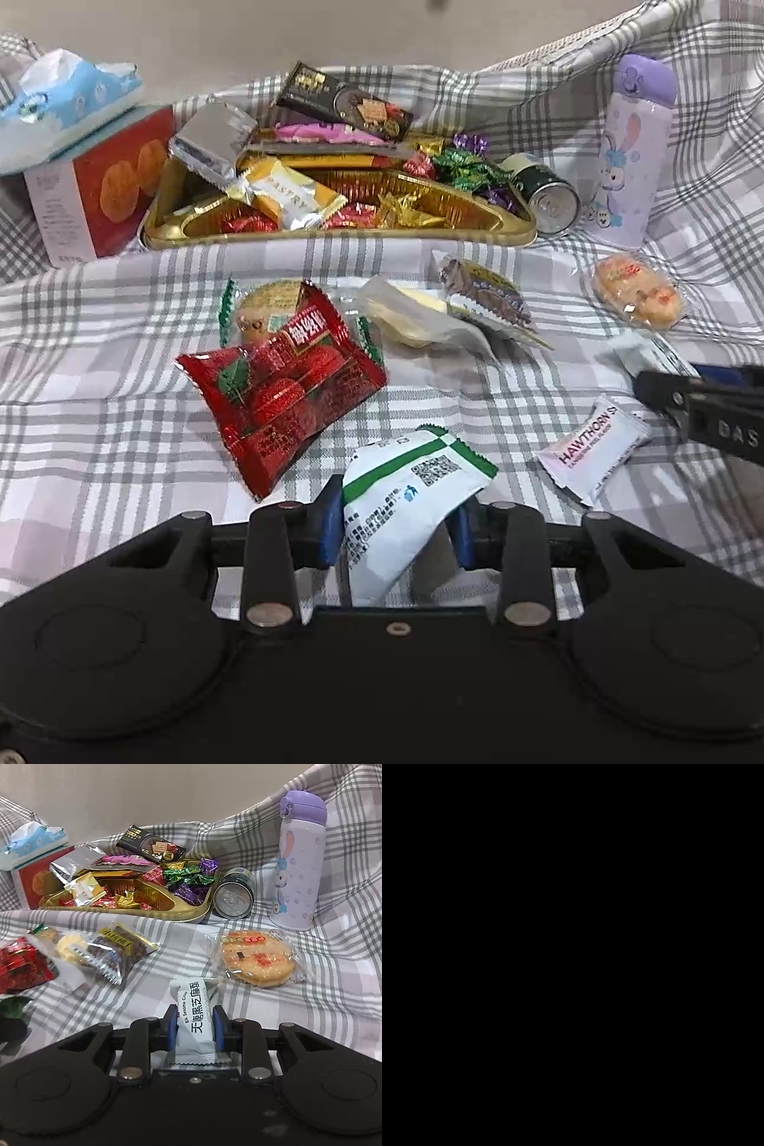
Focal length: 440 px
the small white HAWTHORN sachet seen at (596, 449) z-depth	18.5 centimetres
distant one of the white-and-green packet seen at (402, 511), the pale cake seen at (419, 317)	the pale cake
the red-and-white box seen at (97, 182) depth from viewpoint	24.8 centimetres
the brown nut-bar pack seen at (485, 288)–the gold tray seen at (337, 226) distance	11.8 centimetres
